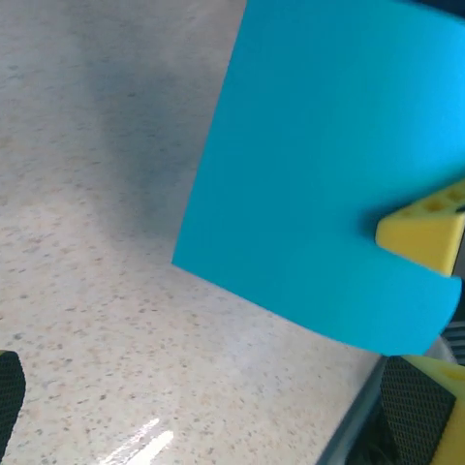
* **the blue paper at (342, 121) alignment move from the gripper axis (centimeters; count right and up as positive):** (+7, +4)
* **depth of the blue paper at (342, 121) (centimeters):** 19
